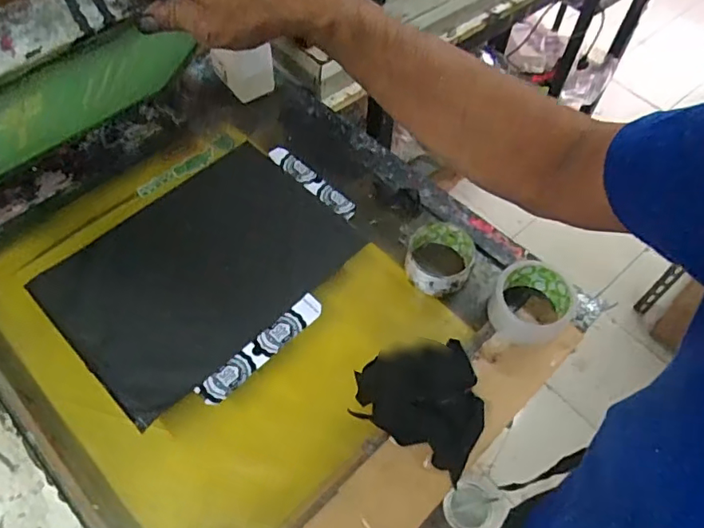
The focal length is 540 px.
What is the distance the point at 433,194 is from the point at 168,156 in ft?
1.289

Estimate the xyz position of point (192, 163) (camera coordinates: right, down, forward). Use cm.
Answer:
(-24.1, -15.3, 81.0)

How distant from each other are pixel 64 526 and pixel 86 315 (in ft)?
0.729

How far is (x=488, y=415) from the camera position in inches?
23.36

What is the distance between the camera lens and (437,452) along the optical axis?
0.557 meters

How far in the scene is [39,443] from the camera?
55.8 cm

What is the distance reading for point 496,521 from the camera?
1130mm

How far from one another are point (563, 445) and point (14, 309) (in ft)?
3.929

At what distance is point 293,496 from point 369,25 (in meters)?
0.469

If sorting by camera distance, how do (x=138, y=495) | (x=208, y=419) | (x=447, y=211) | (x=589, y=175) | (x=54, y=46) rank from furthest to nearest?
(x=447, y=211), (x=208, y=419), (x=138, y=495), (x=589, y=175), (x=54, y=46)

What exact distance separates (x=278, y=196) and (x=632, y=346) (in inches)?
48.02

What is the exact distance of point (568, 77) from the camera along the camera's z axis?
1.608 m

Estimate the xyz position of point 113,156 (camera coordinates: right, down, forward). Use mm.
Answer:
(-339, -153, 763)

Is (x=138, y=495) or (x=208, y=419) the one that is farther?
(x=208, y=419)

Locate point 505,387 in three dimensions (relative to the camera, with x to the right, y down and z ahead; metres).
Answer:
(0.173, 0.139, 0.603)

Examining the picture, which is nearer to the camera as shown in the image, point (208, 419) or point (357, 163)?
point (208, 419)

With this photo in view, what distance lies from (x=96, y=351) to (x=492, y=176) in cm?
46.9

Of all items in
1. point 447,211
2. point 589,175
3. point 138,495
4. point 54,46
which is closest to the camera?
point 54,46

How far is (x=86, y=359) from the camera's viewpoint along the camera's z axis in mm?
597

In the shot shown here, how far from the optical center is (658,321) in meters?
1.498

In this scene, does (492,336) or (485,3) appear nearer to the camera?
(492,336)

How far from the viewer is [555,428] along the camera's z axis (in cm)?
132.8

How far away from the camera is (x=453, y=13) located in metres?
1.005
